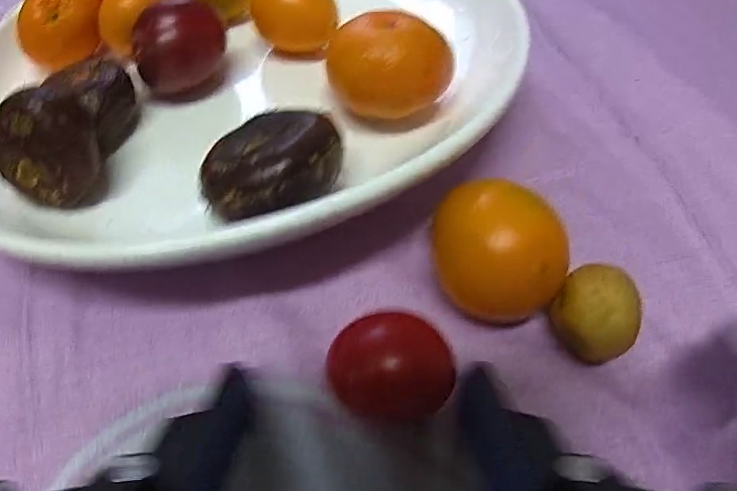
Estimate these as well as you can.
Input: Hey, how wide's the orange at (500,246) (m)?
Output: I'd put it at 0.036 m.
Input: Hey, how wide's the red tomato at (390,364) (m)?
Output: I'd put it at 0.029 m.
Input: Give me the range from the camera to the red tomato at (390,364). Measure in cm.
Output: That's 10.4 cm.
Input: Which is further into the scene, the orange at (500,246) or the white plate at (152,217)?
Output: The white plate, by depth.
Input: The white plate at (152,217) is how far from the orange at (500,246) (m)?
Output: 0.105 m or so.
